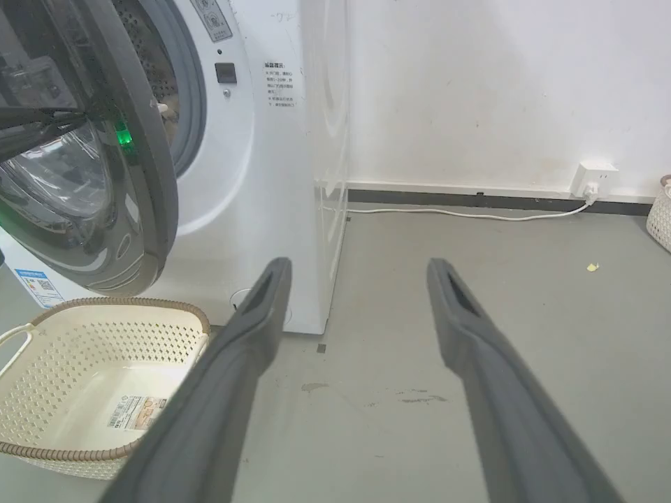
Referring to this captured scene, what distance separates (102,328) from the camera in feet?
1.995

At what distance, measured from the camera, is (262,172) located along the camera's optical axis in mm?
454

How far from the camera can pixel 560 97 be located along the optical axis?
32.71 inches

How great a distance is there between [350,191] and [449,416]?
700mm

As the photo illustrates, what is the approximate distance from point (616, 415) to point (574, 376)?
3.36 inches

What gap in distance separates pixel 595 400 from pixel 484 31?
81.2 centimetres

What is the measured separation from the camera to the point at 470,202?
1.028 metres

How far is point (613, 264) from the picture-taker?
32.69 inches

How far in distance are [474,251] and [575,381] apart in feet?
1.266

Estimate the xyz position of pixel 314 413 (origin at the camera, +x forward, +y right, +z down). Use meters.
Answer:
(0.579, -0.035, 0.275)

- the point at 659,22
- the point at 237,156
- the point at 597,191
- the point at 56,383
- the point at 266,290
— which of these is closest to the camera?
the point at 266,290

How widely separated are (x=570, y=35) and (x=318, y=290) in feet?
2.727

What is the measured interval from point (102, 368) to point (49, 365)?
87mm

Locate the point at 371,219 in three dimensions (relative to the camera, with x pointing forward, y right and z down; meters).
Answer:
(1.027, 0.109, -0.098)

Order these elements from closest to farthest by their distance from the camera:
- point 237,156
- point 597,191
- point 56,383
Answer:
point 237,156 → point 56,383 → point 597,191

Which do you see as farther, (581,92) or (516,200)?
(516,200)

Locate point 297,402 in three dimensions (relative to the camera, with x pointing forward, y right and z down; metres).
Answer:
(0.594, -0.066, 0.263)

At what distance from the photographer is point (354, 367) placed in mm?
642

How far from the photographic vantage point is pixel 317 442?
1.774 ft

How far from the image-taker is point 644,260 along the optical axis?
0.836 metres

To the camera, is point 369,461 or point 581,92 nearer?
point 369,461

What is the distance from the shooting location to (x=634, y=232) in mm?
930

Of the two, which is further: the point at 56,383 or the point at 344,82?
the point at 344,82
